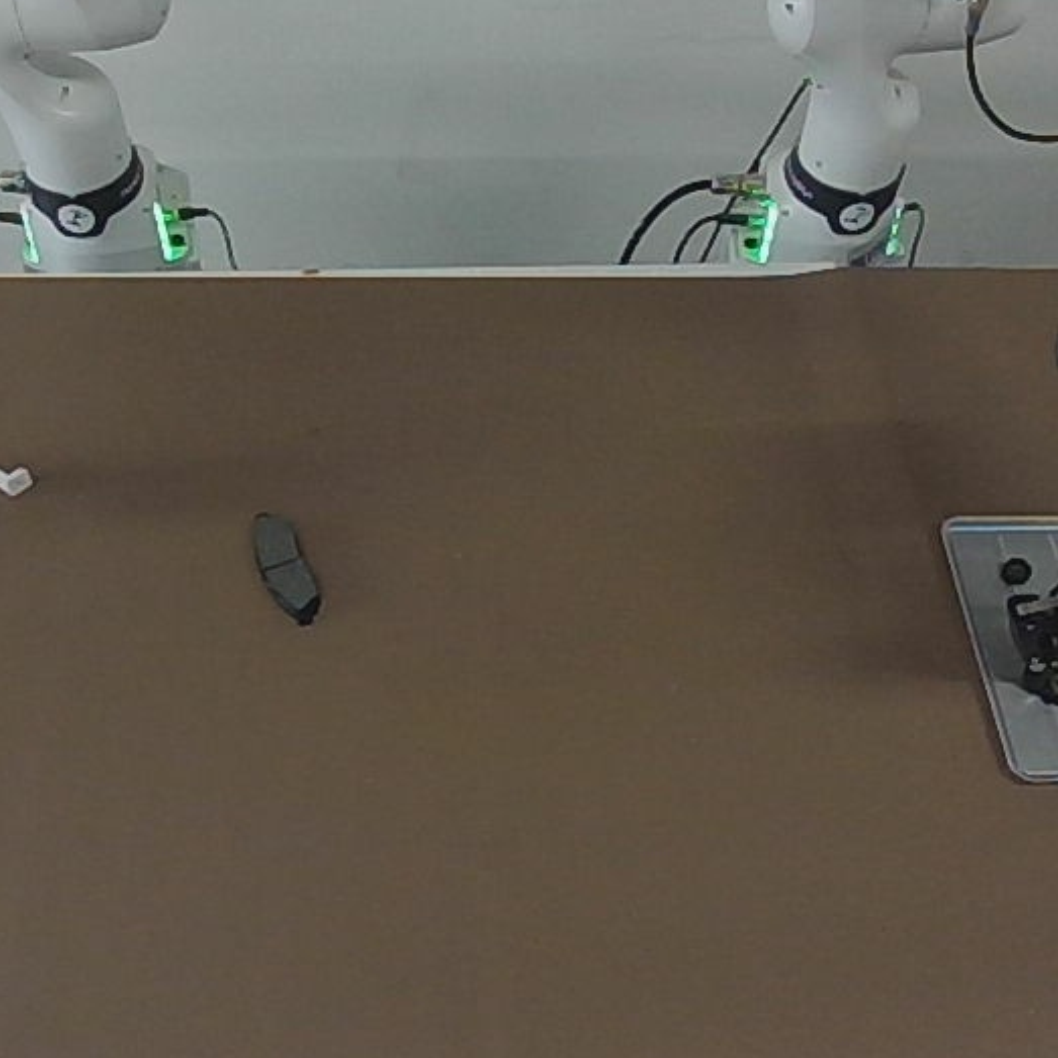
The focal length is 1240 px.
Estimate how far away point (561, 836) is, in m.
0.906
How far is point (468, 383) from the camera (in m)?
1.167
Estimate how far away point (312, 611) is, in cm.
101.6
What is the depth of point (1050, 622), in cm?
90.5
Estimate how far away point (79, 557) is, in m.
1.043
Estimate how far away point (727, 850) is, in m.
0.903
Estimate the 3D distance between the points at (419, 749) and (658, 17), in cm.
119.7
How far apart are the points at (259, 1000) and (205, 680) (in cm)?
25.0
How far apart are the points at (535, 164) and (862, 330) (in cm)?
86.1
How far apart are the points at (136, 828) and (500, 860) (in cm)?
26.6
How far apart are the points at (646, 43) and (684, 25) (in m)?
0.058
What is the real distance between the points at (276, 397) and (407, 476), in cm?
15.4
